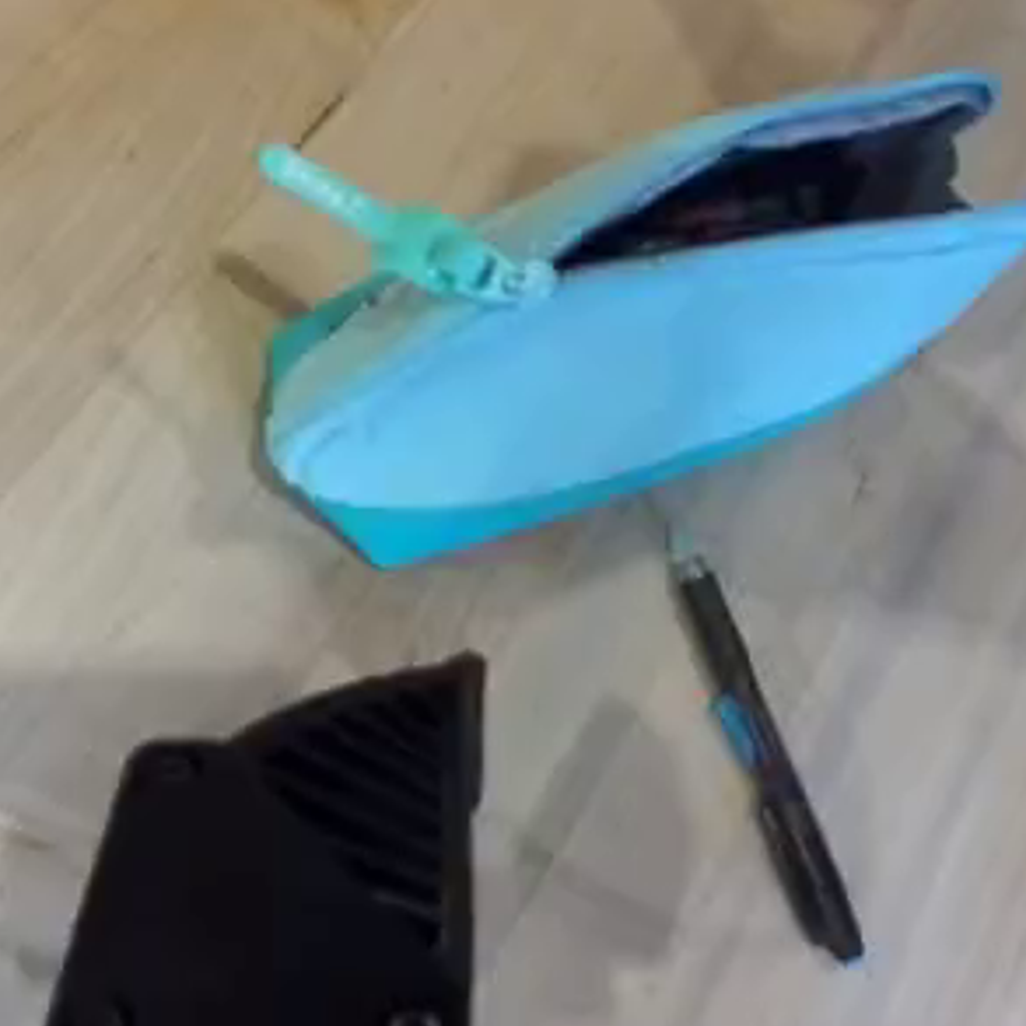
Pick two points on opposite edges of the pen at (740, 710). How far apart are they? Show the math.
Actual size ≈ 13.7 cm
Endpoints: (672, 546), (844, 959)
Size in the image = √((844 − 672)² + (959 − 546)²) = 447 px
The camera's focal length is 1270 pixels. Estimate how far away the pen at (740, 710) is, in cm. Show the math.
Distance from the camera = focal length × actual size / size in the image = 1270 × 13.7 / 447 = 38.9 cm
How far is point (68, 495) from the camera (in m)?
0.345
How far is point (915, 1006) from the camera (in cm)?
40.4
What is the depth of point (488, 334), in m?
0.300
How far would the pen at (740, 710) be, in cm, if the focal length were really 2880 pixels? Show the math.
Distance from the camera = focal length × actual size / size in the image = 2880 × 13.7 / 447 = 88.3 cm
